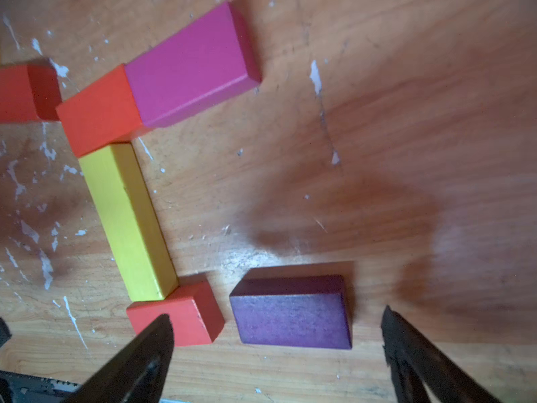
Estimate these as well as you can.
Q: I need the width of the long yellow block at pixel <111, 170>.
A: 0.032 metres.
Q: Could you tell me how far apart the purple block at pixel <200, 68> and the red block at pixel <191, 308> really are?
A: 0.117 metres.
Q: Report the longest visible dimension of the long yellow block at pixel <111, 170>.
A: 0.088 metres.
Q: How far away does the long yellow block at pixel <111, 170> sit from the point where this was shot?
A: 0.127 metres.
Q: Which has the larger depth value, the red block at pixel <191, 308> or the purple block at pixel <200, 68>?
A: The red block.
